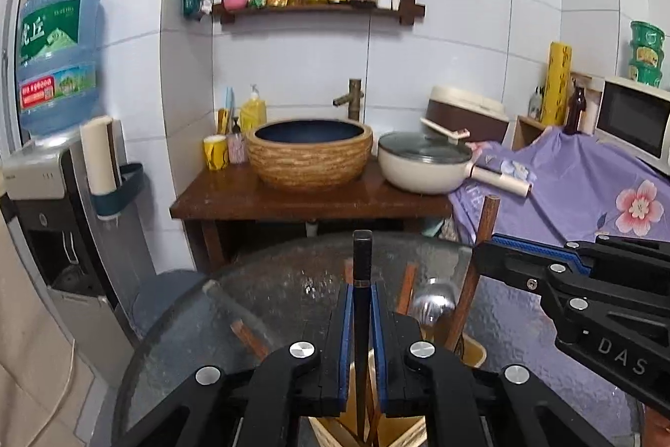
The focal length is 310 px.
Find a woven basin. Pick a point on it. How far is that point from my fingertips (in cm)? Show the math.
Where the fingertips would meet: pixel (363, 291), depth ≈ 13.1 cm
Woven basin: pixel (310, 153), depth ≈ 74.7 cm
Forward = object depth - fingertip depth = 74.7 - 13.1 = 61.6 cm
Right of the fingertips ≈ -13.1 cm
Down from the fingertips ≈ -18.0 cm
Distance = √(forward² + right² + down²) = √(61.6² + (-13.1)² + (-18.0)²) = 65.5 cm
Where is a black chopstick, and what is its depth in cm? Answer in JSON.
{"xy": [363, 256], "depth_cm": 11.1}
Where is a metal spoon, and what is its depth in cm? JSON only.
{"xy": [432, 307], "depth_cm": 25.5}
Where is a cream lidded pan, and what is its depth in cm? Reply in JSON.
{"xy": [421, 166], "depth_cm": 78.3}
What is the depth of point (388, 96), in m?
1.117
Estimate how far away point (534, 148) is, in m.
1.008
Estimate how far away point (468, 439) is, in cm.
4.6
